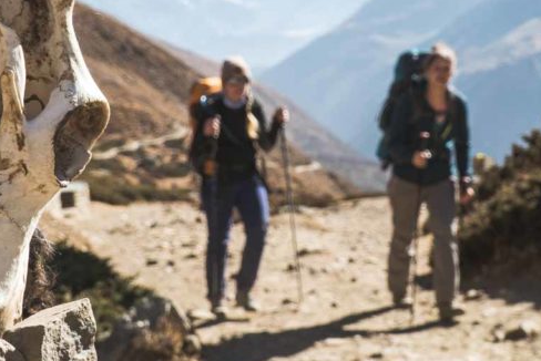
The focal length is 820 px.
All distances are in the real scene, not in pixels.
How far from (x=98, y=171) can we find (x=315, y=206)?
12508 millimetres

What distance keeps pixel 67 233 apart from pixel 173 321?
5.95 m

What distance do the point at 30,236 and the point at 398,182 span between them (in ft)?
17.3

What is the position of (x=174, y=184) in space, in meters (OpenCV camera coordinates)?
(-3.65, 0.13, 31.00)

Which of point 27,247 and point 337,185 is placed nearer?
point 27,247

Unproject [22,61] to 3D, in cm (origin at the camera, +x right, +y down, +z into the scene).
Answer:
(-74, -36, 242)

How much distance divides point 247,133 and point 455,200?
1947 millimetres

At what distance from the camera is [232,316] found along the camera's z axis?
789cm

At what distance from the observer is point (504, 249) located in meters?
9.37

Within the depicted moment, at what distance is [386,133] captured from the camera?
7622 mm

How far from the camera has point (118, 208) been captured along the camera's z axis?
19149 mm

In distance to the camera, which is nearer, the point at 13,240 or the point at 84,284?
the point at 13,240

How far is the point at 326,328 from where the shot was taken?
764 cm

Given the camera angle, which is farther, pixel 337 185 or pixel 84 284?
pixel 337 185

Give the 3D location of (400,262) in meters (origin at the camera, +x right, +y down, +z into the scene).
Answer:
(1.28, 0.81, 8.11)

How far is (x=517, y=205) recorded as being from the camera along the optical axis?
966 centimetres

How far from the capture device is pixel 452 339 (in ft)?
23.3

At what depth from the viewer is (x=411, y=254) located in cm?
827

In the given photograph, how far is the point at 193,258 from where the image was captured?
12.0 m

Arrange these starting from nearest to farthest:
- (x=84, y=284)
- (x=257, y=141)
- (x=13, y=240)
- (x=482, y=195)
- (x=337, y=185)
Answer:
(x=13, y=240)
(x=257, y=141)
(x=84, y=284)
(x=482, y=195)
(x=337, y=185)

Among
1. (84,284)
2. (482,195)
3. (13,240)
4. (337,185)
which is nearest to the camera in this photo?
(13,240)

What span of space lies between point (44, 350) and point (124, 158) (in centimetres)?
3357

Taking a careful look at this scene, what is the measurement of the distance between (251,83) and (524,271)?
3778 millimetres
